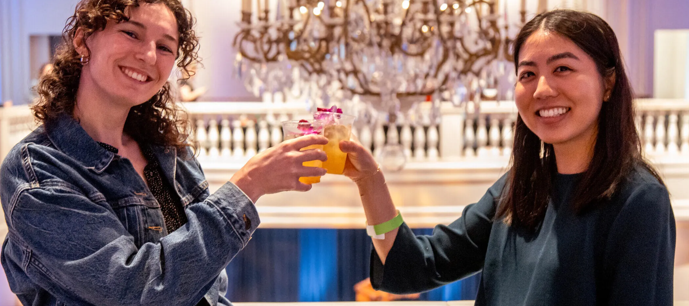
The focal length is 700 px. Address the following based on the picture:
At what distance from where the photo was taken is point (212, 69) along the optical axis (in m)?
10.8

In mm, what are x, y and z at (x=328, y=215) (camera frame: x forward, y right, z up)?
(7910, -185, -705)

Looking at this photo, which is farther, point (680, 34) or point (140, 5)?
point (680, 34)

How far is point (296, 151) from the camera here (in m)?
1.25

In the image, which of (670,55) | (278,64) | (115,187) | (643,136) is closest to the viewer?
(115,187)

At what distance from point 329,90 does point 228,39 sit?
6.15m

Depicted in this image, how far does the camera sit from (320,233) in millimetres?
8982

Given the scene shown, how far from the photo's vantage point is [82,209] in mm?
1123

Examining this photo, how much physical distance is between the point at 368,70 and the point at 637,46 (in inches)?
278

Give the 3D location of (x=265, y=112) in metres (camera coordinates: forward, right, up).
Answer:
(8.04, -0.90, 0.47)

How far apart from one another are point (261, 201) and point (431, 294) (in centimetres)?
287

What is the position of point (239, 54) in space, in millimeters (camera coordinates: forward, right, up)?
(4279, -640, 602)

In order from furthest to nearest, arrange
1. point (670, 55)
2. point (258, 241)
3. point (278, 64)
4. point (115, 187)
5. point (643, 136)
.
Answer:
1. point (670, 55)
2. point (258, 241)
3. point (643, 136)
4. point (278, 64)
5. point (115, 187)

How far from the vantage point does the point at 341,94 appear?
16.1 feet

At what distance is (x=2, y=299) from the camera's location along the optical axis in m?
8.11

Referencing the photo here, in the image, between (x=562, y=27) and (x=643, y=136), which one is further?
(x=643, y=136)

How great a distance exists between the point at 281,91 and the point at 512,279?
323 cm

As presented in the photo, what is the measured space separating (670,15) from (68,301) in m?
10.6

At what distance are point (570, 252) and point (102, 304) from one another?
845 millimetres

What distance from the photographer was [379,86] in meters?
3.93

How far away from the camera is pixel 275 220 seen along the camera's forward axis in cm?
796

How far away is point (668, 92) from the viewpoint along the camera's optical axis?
12880 millimetres
